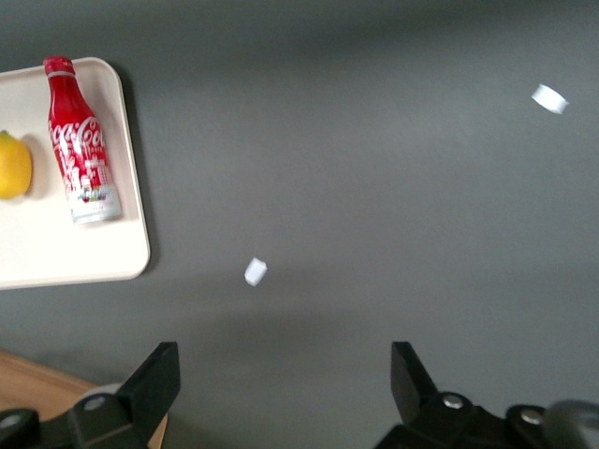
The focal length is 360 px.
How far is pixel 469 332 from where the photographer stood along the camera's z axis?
421mm

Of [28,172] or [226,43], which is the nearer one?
[226,43]

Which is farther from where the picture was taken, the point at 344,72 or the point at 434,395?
the point at 344,72

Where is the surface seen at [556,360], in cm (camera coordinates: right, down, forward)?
(29.2, 15.7, 41.3)

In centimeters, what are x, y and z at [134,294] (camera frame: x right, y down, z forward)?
(-22.0, 9.0, 46.6)

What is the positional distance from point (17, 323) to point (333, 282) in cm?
44.1

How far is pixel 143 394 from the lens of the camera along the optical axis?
0.364ft

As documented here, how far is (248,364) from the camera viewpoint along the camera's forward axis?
459 millimetres

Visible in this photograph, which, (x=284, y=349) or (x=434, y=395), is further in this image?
(x=284, y=349)

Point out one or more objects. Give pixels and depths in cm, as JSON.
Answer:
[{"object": "small red coke bottle", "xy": [81, 140], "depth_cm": 40.8}, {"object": "shallow cream tray", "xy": [56, 267], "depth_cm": 47.3}]

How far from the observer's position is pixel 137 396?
0.107 m

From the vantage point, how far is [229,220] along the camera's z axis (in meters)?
0.437

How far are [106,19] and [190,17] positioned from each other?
10.5 cm

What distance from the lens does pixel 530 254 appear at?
0.402m

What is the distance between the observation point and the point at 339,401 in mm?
451

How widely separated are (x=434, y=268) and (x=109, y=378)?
1.482ft

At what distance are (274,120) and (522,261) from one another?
1.063 ft

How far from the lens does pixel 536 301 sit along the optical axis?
0.407 metres
